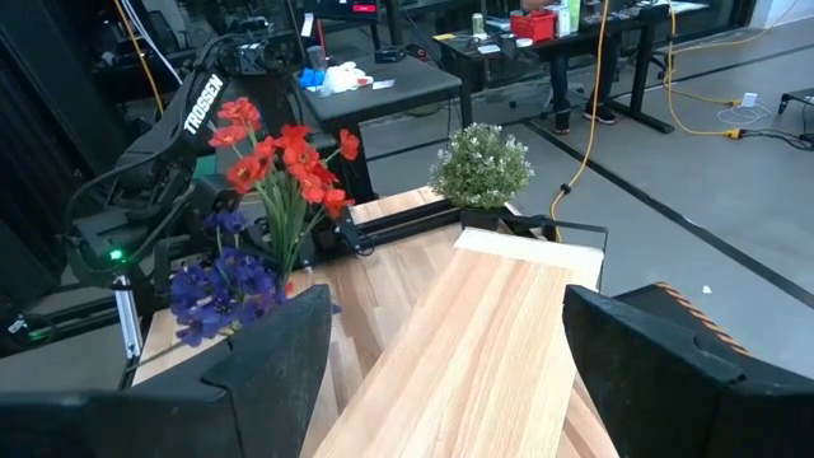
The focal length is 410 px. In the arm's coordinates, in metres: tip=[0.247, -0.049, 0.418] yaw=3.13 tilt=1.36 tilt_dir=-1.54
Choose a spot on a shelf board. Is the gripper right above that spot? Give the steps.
Shelf board: at (471, 344)
Going straight down, the gripper lands: below the picture
Gap right in the picture ≈ 0.003 m
Gap up in the picture ≈ 0.223 m
Picture right, in the arm's axes = (cos(yaw), sin(yaw)) = (cos(3.13), sin(3.13)) = (-1.000, 0.012)
Picture up, in the arm's axes = (-sin(yaw), cos(yaw)) = (-0.012, -1.000)
Move = gap right * picture right + gap up * picture up = 0.003 * (-1.000, 0.012) + 0.223 * (-0.012, -1.000) = (-0.006, -0.223) m
Target = tip + move = (0.247, -0.049) + (-0.006, -0.223) = (0.241, -0.272) m
Length of the move = sqrt((-0.006)^2 + (-0.223)^2) = 0.223 m
Lined up (within 0.02 m)? 0.223 >= 0.02, so no
